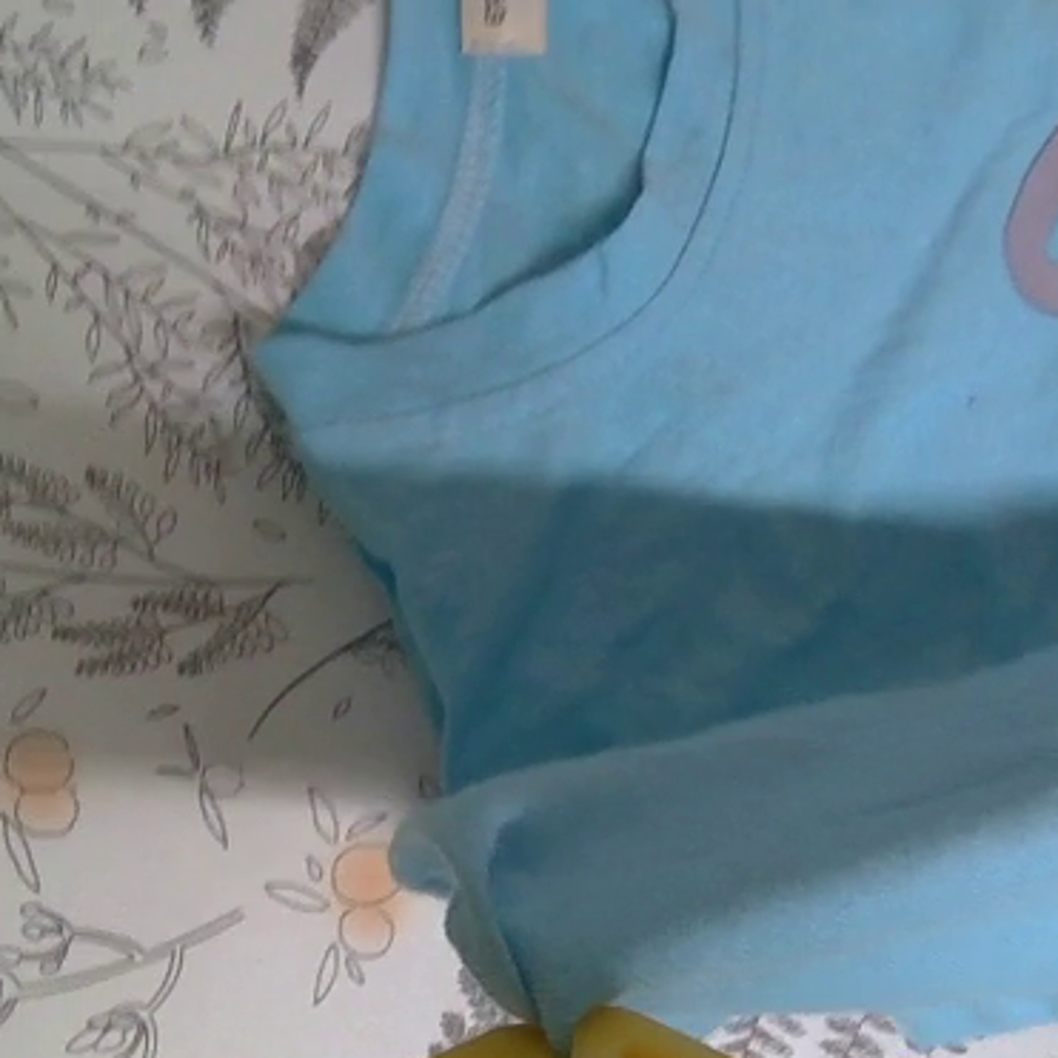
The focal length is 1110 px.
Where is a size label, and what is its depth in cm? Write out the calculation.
Position in the image: (514, 27)
Opposite edges: (463, 17), (546, 17)
Apparent size = 546 - 463 = 83 px
True size: about 1.7 cm
Distance = focal length * true size / apparent size = 1110 * 1.7 / 83 = 22.7 cm
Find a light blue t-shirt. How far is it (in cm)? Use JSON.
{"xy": [862, 406], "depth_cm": 23.4}
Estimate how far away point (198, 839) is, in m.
0.19
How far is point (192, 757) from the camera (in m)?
0.19
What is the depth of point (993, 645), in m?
0.24
